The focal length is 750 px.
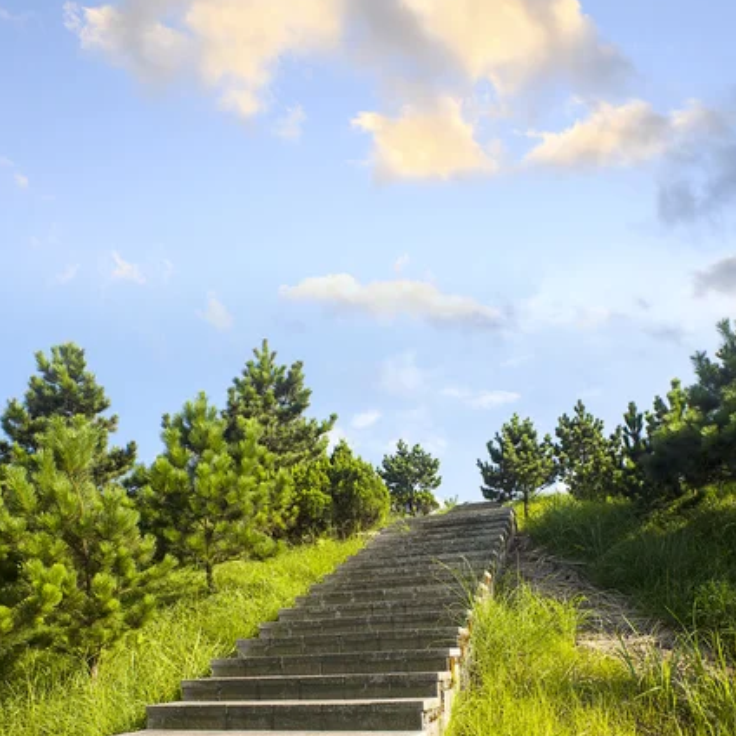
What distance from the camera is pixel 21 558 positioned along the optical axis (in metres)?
7.27

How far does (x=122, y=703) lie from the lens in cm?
652

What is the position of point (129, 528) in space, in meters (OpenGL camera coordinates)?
(-2.43, -1.65, -7.72)

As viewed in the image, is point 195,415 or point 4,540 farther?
point 195,415

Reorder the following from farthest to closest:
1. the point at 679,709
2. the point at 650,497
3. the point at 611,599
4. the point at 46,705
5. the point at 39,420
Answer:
the point at 39,420 > the point at 650,497 > the point at 611,599 > the point at 46,705 > the point at 679,709

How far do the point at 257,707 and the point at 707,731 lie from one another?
3219 millimetres

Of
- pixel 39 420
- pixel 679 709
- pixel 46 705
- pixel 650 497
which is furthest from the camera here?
pixel 39 420

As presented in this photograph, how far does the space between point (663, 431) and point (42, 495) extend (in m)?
6.86

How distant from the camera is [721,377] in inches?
358

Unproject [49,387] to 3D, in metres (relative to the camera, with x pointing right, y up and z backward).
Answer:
(-7.36, -0.48, -17.63)

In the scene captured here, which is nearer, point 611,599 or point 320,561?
point 611,599

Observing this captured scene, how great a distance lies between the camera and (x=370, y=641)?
686 centimetres

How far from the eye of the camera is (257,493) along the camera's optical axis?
969 centimetres

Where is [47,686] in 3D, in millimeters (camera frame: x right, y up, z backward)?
(-3103, -3098, -7336)

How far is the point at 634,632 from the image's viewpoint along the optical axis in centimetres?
712

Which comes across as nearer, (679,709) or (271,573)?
(679,709)

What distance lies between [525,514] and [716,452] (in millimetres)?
5439

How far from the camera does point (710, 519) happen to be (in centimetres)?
925

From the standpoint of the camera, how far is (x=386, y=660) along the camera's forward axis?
20.6ft

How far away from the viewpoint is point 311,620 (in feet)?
25.3

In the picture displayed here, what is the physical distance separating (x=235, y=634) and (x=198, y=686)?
1596 mm

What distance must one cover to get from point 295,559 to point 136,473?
275cm

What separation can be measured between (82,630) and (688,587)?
19.9ft
